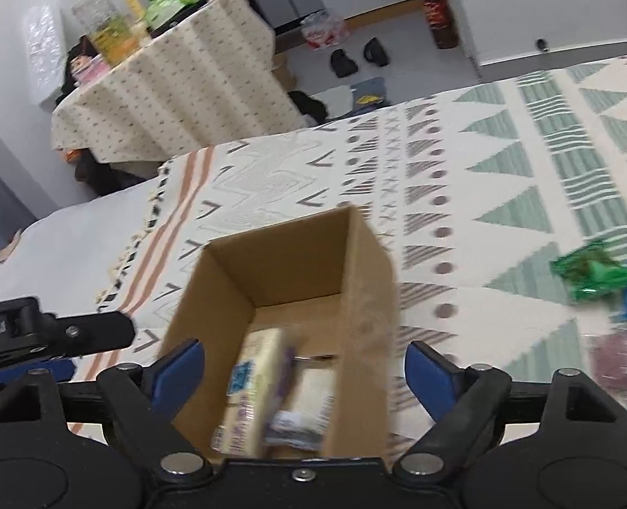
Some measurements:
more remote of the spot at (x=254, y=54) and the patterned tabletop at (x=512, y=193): the spot at (x=254, y=54)
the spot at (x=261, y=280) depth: 39.0 cm
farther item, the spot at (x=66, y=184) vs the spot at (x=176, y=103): the spot at (x=66, y=184)
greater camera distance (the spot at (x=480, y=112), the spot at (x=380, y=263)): the spot at (x=480, y=112)
